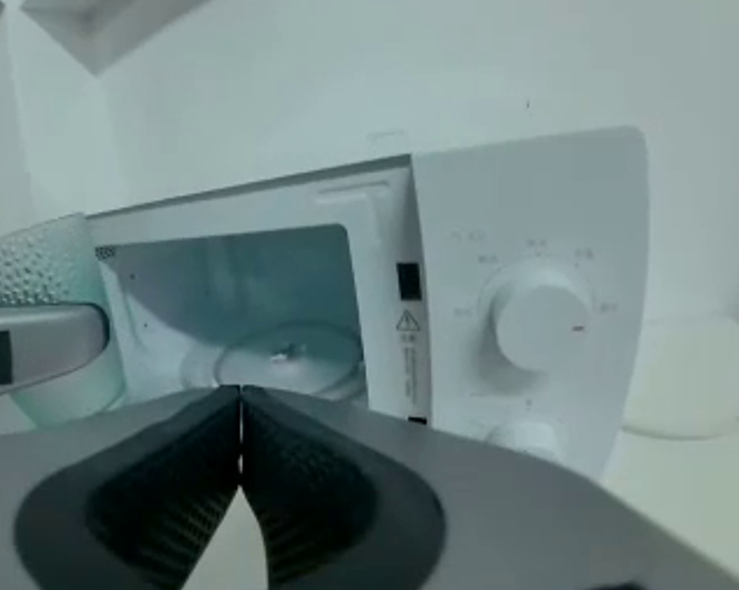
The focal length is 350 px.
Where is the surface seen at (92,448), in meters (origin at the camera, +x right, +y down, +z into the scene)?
(-0.055, 0.036, 0.059)

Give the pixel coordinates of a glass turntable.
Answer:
(292, 360)

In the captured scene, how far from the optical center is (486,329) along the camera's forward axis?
0.163 metres

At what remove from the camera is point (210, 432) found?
87 millimetres

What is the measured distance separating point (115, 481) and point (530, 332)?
14.6 cm

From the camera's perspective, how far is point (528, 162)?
13.2 cm

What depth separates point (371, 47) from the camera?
381 mm

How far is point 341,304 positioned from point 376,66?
12.50 inches

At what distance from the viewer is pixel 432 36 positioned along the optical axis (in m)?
0.362

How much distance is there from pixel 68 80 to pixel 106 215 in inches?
20.87

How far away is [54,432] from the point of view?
0.060m

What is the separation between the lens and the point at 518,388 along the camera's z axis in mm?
170

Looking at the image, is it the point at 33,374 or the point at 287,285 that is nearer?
the point at 33,374

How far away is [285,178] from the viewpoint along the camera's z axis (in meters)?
0.189

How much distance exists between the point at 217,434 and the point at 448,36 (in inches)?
17.83

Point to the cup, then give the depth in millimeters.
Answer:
(24,262), 96 millimeters

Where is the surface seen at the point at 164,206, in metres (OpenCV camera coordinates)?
(-0.148, -0.061, 0.221)

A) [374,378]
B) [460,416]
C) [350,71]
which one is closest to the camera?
[460,416]

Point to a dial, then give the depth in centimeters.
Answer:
[535,320], 14.8 centimeters

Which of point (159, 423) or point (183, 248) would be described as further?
point (183, 248)
